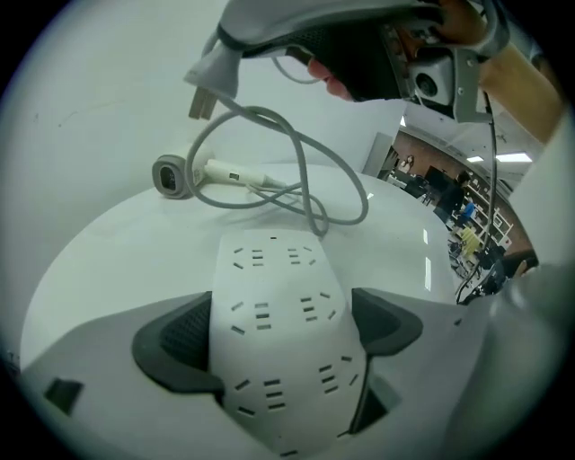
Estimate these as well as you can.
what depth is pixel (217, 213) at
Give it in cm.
18.1
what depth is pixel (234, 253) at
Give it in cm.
10.3
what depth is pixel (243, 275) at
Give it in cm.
9.3
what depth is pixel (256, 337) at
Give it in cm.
6.3
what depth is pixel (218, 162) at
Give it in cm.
22.8
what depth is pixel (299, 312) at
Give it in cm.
7.7
